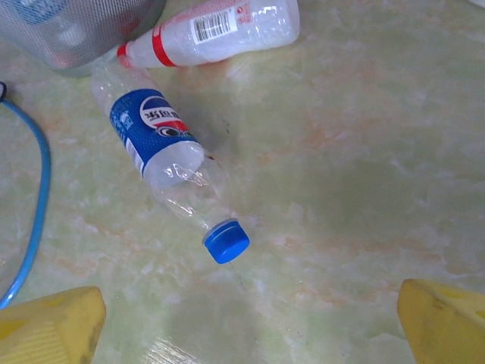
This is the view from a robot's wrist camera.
1. What's the sideways correction so the jaws line up with the red-labelled bottle located at column 211, row 34?
Left: 3.3 cm
2. What's the approach-axis offset to the red-labelled bottle located at column 211, row 34 from the fingertips?
Approximately 23.9 cm
3. camera view, up or down, to get the fingers pointed at the red-labelled bottle located at column 211, row 34
Up
